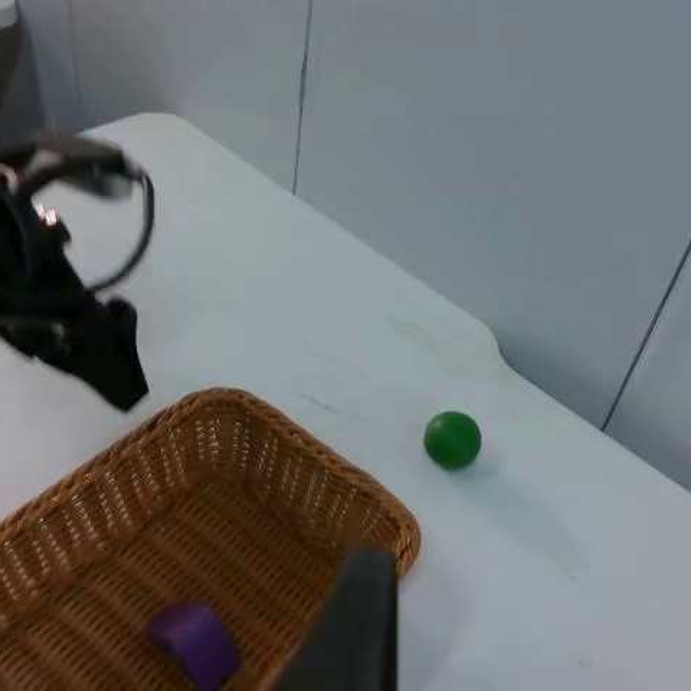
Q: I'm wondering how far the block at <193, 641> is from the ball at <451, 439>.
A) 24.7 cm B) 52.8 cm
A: A
